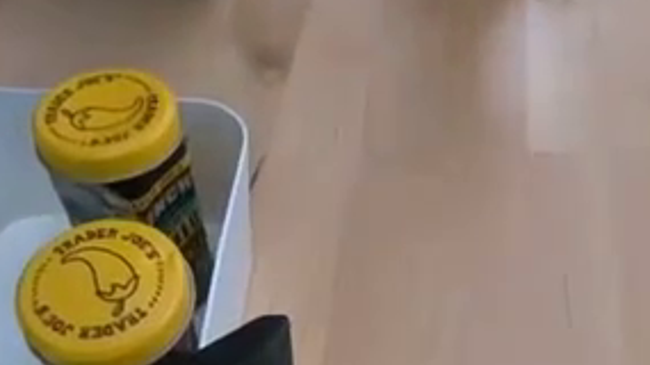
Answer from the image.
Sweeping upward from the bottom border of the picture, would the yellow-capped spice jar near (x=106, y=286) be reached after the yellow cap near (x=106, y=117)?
no
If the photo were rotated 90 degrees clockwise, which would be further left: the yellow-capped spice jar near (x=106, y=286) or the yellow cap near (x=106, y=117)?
the yellow-capped spice jar
